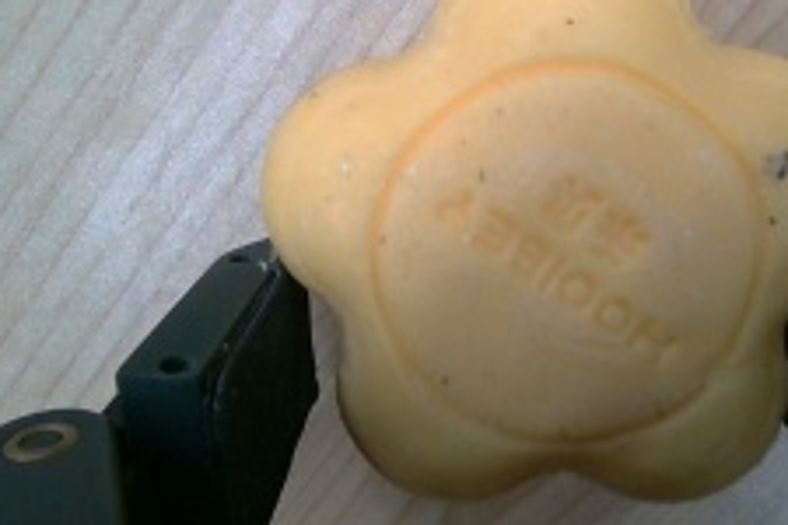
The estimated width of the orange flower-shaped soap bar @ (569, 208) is 0.053 m.
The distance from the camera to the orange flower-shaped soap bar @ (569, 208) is 0.064 m.
